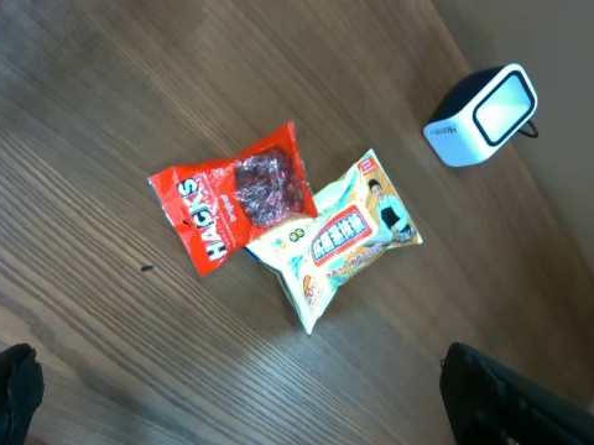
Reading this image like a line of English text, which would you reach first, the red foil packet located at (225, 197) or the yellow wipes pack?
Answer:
the red foil packet
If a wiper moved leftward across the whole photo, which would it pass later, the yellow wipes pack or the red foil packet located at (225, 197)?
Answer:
the red foil packet
